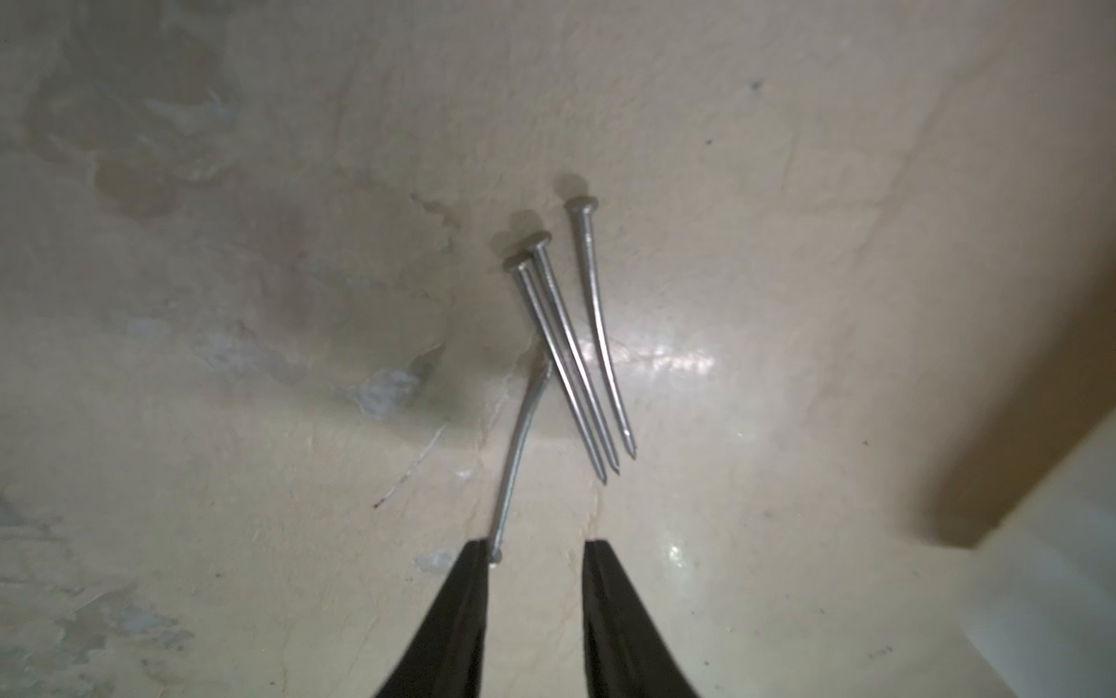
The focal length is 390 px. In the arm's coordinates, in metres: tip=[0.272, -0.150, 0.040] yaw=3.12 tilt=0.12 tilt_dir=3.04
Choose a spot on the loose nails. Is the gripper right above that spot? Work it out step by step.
Loose nails: pixel (561, 370)
Going straight down, the gripper lands at: (535, 473)
Offset right in the picture ~ 0.007 m
Offset up in the picture ~ 0.034 m
Picture right, in the arm's axes = (cos(yaw), sin(yaw)) = (cos(3.12), sin(3.12)) = (-1.000, 0.022)
Picture up, in the arm's axes = (-sin(yaw), cos(yaw)) = (-0.022, -1.000)
Move = offset right * picture right + offset up * picture up = 0.007 * (-1.000, 0.022) + 0.034 * (-0.022, -1.000) = (-0.008, -0.034) m
Target = tip + move = (0.272, -0.150) + (-0.008, -0.034) = (0.264, -0.184) m
Distance to move = sqrt((-0.008)**2 + (-0.034)**2) = 0.035 m
Lined up (within 0.02 m)? 0.035 >= 0.02, so no
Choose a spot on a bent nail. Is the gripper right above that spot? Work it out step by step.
Bent nail: pixel (517, 440)
Going straight down, the gripper lands at: (535, 473)
Offset right in the picture ~ -0.005 m
Offset up in the picture ~ 0.013 m
Picture right, in the arm's axes = (cos(yaw), sin(yaw)) = (cos(3.12), sin(3.12)) = (-1.000, 0.022)
Picture up, in the arm's axes = (-sin(yaw), cos(yaw)) = (-0.022, -1.000)
Move = offset right * picture right + offset up * picture up = -0.005 * (-1.000, 0.022) + 0.013 * (-0.022, -1.000) = (0.005, -0.013) m
Target = tip + move = (0.272, -0.150) + (0.005, -0.013) = (0.277, -0.163) m
Distance to move = sqrt(0.005**2 + (-0.013)**2) = 0.014 m
Lined up (within 0.02 m)? 0.014 < 0.02, so yes
